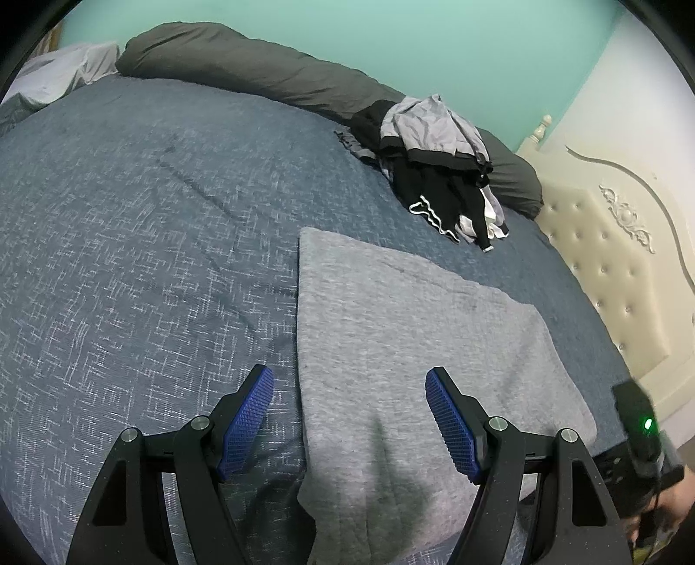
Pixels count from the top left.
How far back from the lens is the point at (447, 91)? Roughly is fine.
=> 0.83 metres
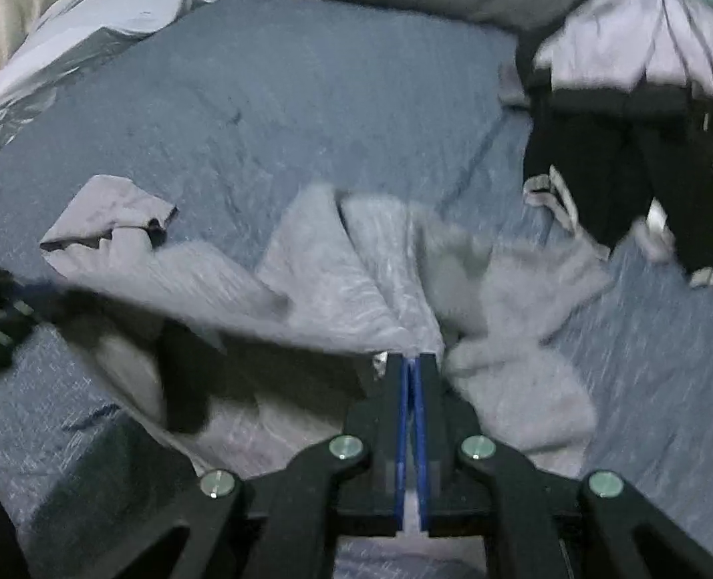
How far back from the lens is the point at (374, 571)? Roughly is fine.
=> 0.25 metres
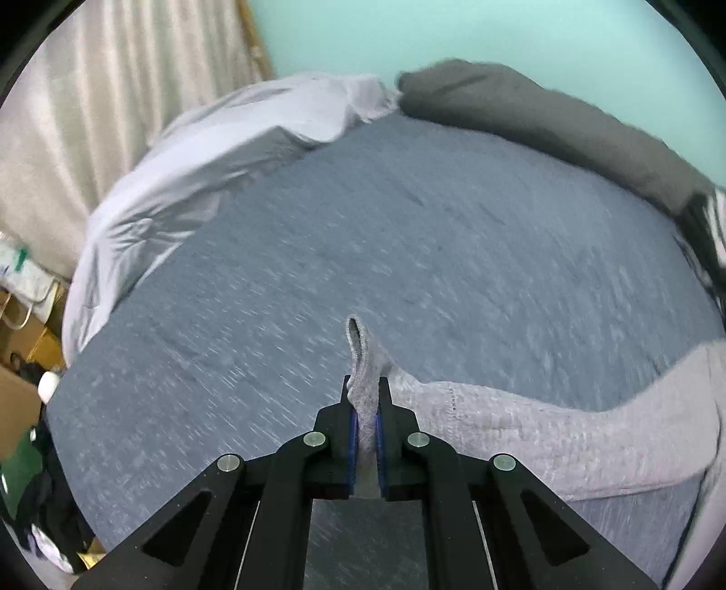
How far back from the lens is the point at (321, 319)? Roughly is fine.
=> 0.28 metres
